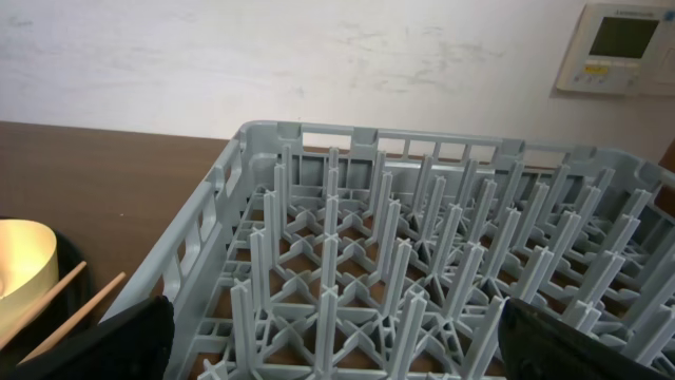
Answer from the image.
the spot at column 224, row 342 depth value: 249 mm
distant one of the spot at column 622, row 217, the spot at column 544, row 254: The spot at column 622, row 217
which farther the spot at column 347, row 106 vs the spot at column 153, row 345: The spot at column 347, row 106
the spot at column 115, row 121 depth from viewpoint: 617 mm
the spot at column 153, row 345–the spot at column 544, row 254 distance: 290 mm
